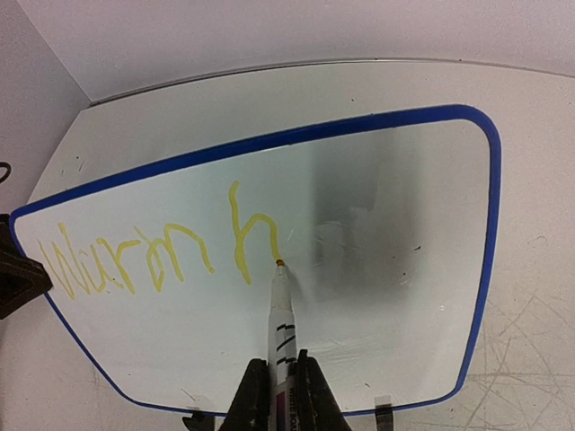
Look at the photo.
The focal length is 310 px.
Q: What's the distance to the white marker pen located at (280, 314) from the camera position in inches?
A: 4.5 inches
Q: how far past the surface at (375, 27) is the surface at (65, 49), depth-wise
Give it in inches.
A: 3.8 inches
Q: What is the distance between the white marker pen located at (280, 314) and the surface at (425, 57), measured point to point in inches?
A: 20.4 inches
Q: Work out how far the surface at (316, 247) is from the camera's viewpoint. Give it in inches.
A: 5.6 inches
Q: Pick the farther one: the surface at (154, 143) or the surface at (56, 284).
A: The surface at (154, 143)
Q: Given 2.5 inches, is the surface at (376, 228) nearer the camera than that? Write 1 for yes and 0 for no.
A: 0
